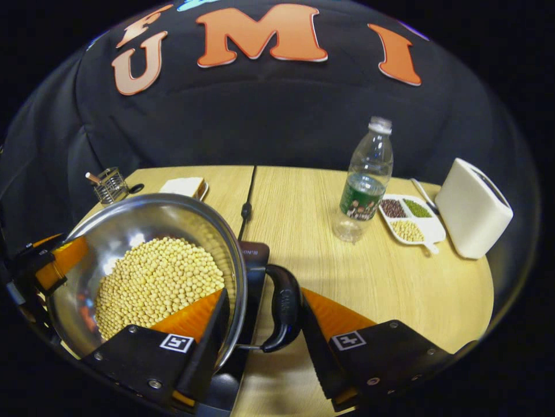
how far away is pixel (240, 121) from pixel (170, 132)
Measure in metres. Somewhere around 0.235 m.
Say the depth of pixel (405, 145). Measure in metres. Roughly 0.479 m.
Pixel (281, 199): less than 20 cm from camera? no
